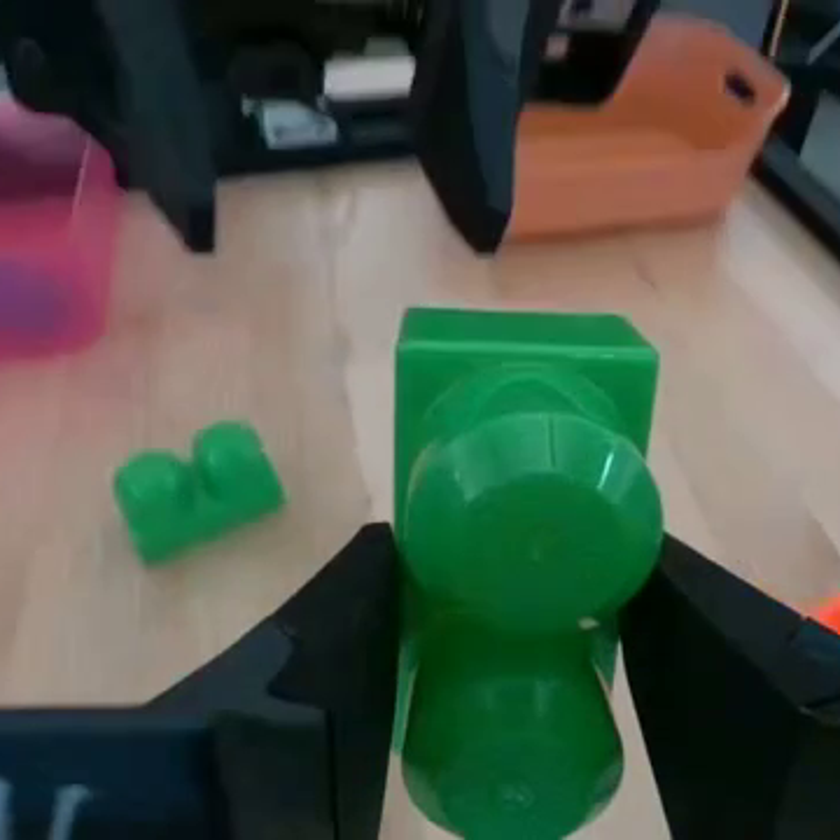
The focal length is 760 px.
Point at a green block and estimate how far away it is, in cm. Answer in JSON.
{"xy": [185, 502], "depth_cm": 29.5}
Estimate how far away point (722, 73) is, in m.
0.50
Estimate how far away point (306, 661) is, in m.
0.07
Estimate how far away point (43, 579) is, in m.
0.30
